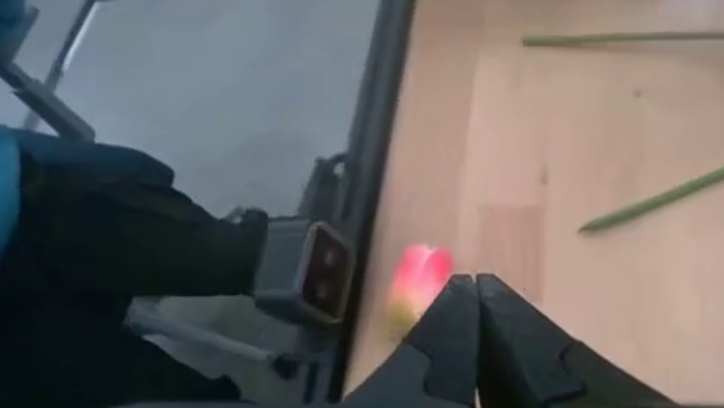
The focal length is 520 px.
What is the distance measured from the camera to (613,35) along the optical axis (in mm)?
301

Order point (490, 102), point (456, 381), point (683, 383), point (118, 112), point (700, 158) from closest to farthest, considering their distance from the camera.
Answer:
point (456, 381), point (683, 383), point (700, 158), point (490, 102), point (118, 112)

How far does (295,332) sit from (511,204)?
0.14 m

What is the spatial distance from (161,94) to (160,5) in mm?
430

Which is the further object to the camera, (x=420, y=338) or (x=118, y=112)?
(x=118, y=112)

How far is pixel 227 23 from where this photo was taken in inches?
68.23

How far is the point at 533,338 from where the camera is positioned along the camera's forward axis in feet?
0.24

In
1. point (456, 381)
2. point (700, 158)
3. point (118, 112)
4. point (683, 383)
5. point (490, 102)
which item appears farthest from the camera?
point (118, 112)

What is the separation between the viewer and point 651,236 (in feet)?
0.80

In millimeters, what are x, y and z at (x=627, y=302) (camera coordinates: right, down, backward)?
(127, 47, -235)

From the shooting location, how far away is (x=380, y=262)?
0.29 m

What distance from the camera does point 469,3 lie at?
35.5 centimetres

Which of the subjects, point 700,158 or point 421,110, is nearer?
point 700,158

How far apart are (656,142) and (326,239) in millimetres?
183

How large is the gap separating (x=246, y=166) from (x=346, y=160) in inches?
44.92

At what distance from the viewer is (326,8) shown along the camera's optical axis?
1.60m

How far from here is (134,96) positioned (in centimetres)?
172.1

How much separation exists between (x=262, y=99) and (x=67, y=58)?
86.2cm

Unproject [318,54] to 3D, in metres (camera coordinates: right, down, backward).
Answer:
(-0.121, -0.425, -1.515)

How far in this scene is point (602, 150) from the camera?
273 mm

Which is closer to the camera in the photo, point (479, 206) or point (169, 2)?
point (479, 206)

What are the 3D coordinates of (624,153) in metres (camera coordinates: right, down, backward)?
(0.142, -0.027, -0.268)

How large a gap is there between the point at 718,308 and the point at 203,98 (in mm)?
1566
